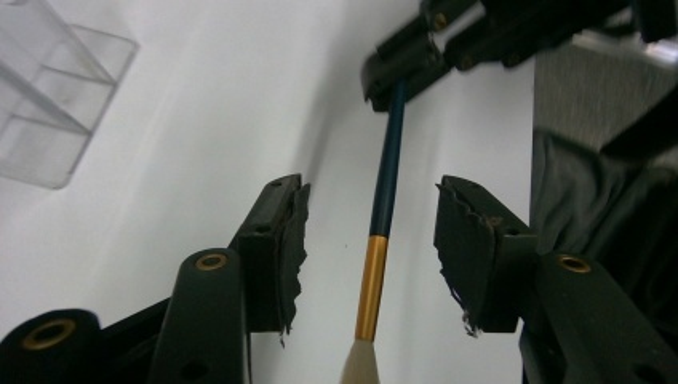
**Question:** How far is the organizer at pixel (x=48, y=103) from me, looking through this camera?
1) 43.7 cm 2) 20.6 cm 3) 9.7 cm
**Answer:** 2

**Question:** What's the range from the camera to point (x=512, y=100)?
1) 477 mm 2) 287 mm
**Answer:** 2

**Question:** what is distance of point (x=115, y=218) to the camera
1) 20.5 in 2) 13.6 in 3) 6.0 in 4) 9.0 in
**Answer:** 4

